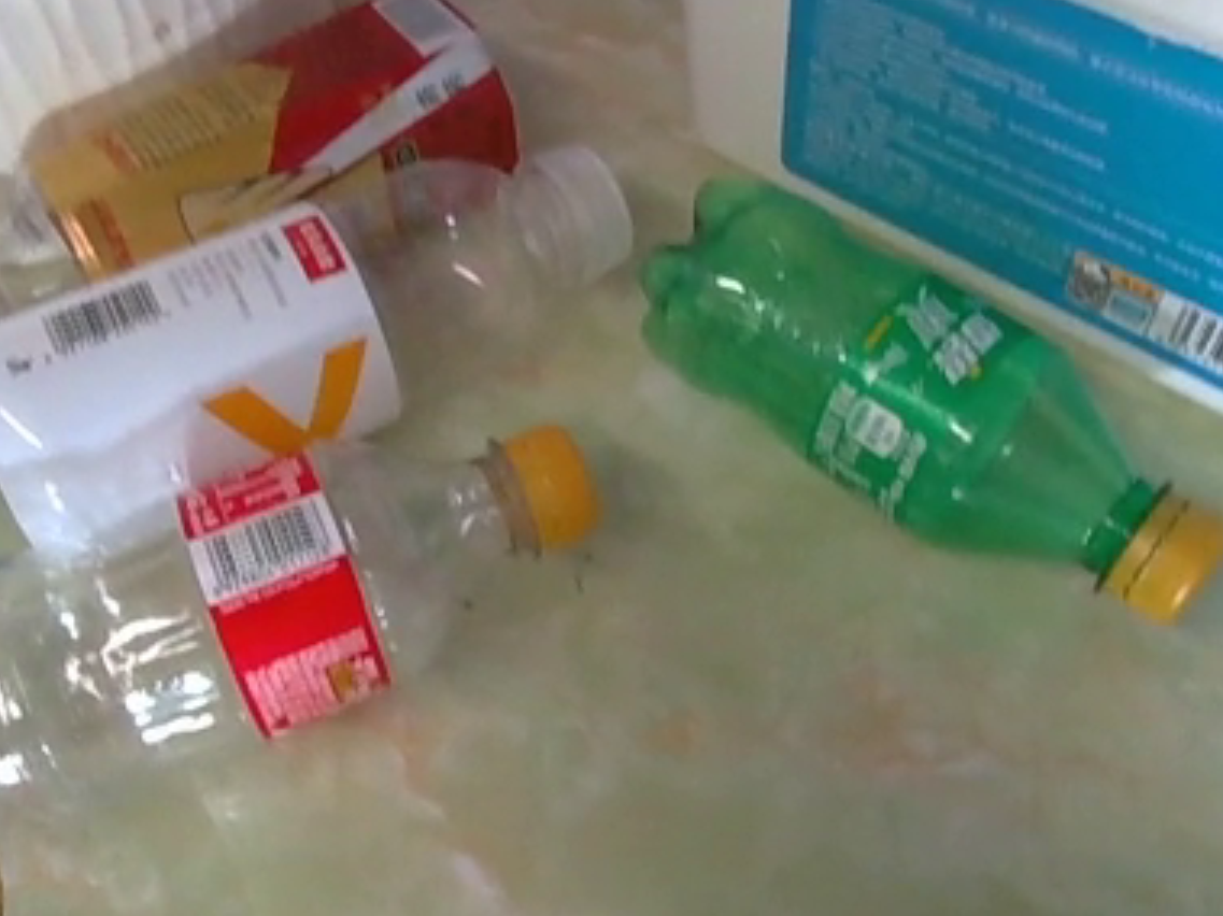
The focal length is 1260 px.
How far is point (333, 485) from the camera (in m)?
0.287
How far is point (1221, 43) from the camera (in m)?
0.281
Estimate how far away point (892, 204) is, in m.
0.388
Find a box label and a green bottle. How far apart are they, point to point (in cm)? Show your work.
Box label: pixel (1218, 214), depth: about 31.2 cm
Green bottle: pixel (918, 391), depth: about 30.3 cm
Difference in the image plane: about 8.9 cm
Depth difference = 31.2 - 30.3 = 0.9 cm
Distance = sqrt(difference in the image plane^2 + depth difference^2) = sqrt(8.9^2 + 0.9^2) = 8.9 cm
